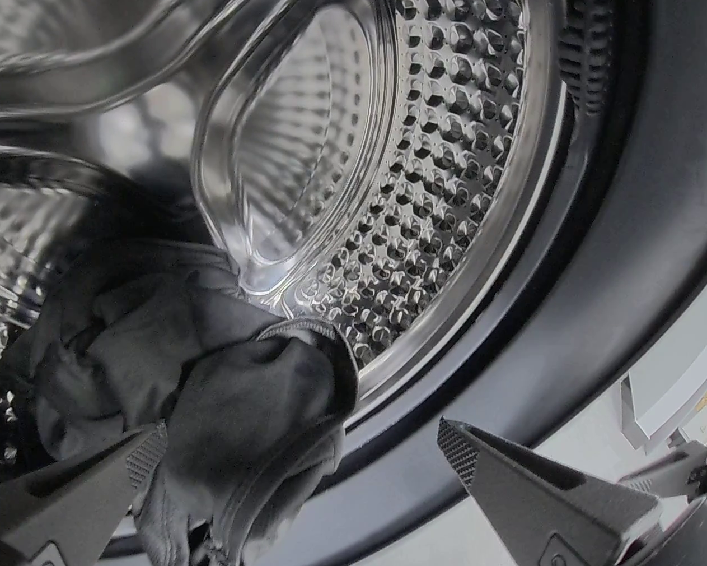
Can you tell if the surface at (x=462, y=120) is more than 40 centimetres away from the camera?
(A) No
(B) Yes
A
